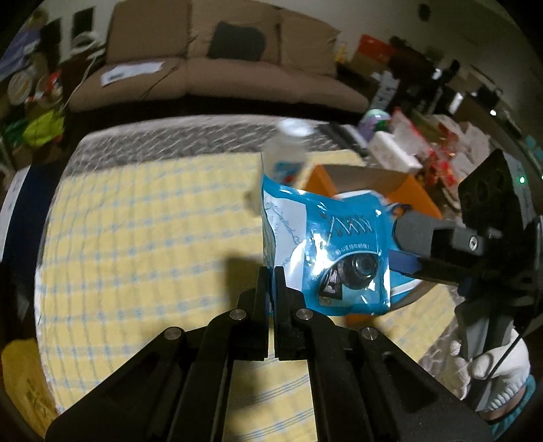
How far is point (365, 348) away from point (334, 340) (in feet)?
0.040

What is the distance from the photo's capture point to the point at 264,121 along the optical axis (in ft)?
1.825

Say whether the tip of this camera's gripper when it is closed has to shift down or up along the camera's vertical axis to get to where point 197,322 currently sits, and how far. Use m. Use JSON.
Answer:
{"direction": "down", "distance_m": 0.088}

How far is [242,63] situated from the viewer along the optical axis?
0.971m

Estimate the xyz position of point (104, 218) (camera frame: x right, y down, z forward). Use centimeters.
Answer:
(-26.2, -0.2, 25.6)

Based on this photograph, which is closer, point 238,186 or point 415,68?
point 238,186

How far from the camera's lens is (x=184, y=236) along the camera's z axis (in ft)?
0.924

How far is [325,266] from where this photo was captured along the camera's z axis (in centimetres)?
14.8

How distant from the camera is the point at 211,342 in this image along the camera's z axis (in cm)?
6.2

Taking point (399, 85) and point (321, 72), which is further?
point (399, 85)

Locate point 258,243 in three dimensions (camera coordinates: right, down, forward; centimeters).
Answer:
(-1.7, 3.6, 31.1)

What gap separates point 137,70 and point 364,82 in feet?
4.947

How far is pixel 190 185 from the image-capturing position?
0.339 m

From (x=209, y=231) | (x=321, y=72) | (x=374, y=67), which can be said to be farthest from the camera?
(x=374, y=67)

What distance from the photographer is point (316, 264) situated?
14.7cm

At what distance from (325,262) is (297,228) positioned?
0.032m

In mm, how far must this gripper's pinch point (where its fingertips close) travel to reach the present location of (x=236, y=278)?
151

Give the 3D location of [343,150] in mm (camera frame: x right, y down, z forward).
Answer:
(213, -200, 557)

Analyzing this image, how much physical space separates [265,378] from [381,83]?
2221 mm

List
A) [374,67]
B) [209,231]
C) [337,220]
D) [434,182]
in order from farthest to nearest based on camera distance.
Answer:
[374,67], [434,182], [209,231], [337,220]

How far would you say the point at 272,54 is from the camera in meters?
1.159

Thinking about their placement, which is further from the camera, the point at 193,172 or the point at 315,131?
the point at 315,131

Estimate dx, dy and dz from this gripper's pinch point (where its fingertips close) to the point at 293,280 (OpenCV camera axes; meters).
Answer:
(0.016, 0.007, 0.010)

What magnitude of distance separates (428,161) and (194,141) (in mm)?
662

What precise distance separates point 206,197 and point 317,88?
44.11 inches

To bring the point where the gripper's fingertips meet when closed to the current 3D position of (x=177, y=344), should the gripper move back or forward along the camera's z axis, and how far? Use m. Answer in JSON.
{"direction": "back", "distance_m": 0.071}

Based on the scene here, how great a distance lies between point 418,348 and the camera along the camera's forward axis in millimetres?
252
